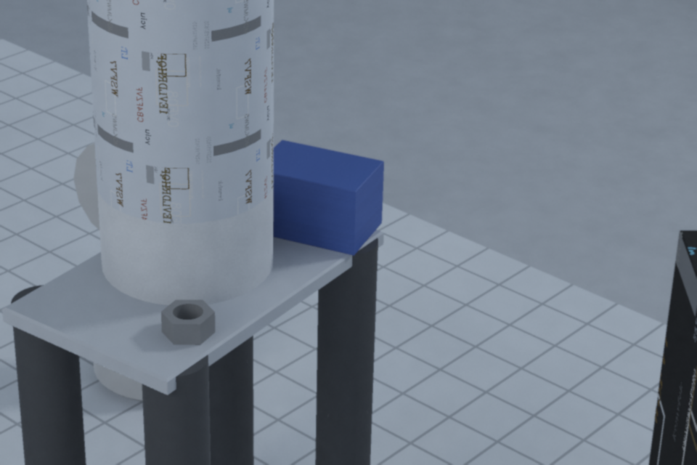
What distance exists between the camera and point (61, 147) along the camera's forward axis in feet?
4.14

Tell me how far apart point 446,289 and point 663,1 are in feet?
8.83

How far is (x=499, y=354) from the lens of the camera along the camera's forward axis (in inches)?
40.60

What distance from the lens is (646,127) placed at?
3.11 meters

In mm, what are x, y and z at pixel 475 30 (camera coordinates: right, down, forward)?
(260, -413, 3496)

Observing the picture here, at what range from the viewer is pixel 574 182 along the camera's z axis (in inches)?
114.67

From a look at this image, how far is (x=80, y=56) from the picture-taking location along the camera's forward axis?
3.34 m

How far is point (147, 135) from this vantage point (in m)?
0.69

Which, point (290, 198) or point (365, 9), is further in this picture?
point (365, 9)

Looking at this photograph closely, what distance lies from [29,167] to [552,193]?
1.74m

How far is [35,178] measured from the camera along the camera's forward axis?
1.22 metres

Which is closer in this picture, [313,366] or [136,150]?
[136,150]

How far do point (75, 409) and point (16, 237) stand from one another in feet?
1.37

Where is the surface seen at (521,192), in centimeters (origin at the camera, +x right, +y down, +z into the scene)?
(29.2, -6.8, 287.5)

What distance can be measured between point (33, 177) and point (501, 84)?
83.49 inches

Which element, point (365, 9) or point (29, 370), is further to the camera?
point (365, 9)

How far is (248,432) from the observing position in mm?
876
